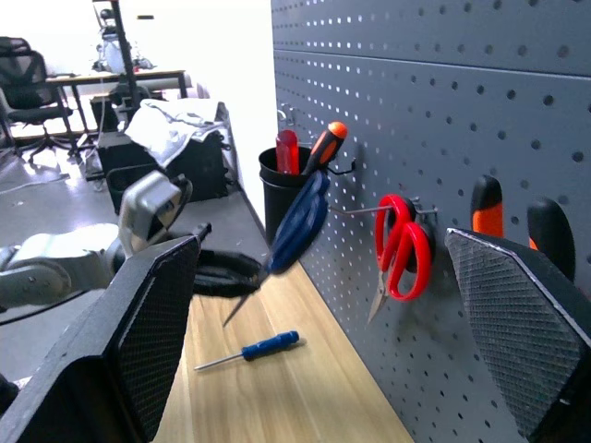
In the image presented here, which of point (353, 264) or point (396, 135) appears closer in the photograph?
point (396, 135)

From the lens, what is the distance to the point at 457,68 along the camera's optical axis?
24.3cm

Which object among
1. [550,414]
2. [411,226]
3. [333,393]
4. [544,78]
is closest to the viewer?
[550,414]

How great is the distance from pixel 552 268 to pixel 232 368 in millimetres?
489

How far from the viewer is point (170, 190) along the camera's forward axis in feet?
1.068

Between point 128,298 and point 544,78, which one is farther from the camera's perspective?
point 544,78

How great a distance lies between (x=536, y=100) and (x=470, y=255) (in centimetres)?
15.4

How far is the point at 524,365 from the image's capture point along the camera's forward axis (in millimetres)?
72

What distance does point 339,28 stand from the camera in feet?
1.283

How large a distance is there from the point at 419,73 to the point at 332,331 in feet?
1.303

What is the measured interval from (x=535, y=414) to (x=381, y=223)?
0.872 feet

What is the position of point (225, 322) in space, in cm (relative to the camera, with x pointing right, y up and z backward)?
(-10.1, -16.3, -57.9)

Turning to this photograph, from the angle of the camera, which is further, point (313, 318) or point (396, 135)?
point (313, 318)

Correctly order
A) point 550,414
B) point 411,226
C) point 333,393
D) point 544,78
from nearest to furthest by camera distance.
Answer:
point 550,414 → point 544,78 → point 411,226 → point 333,393

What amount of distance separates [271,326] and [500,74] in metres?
0.465

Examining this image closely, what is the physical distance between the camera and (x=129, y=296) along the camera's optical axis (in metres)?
0.068

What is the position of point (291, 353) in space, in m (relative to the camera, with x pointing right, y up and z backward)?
(0.003, -0.190, -0.522)

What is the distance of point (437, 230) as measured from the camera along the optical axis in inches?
11.49

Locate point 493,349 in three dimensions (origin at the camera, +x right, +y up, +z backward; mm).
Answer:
(47, -30, -83)

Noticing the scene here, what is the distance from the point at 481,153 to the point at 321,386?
0.358 m

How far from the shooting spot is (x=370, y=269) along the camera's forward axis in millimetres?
422

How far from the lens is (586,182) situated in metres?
0.179

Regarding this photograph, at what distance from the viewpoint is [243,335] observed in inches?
21.88
